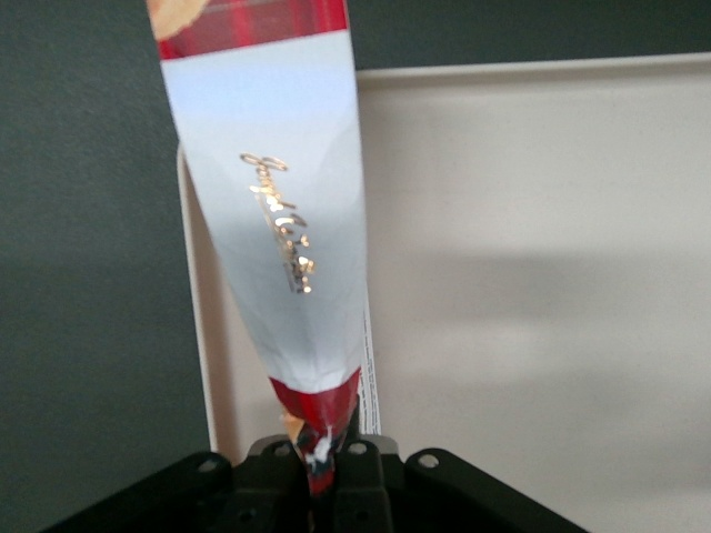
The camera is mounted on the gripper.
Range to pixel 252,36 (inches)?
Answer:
About 3.3 in.
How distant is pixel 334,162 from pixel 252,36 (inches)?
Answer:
About 1.2 in.
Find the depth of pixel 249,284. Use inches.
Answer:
About 3.9 in.
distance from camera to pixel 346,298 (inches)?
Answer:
About 4.1 in.
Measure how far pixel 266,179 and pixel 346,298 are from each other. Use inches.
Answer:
About 1.3 in.
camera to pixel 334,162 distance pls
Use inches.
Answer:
About 3.7 in.
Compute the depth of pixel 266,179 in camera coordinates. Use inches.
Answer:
About 3.6 in.
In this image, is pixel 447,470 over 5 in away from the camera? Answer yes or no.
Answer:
No.
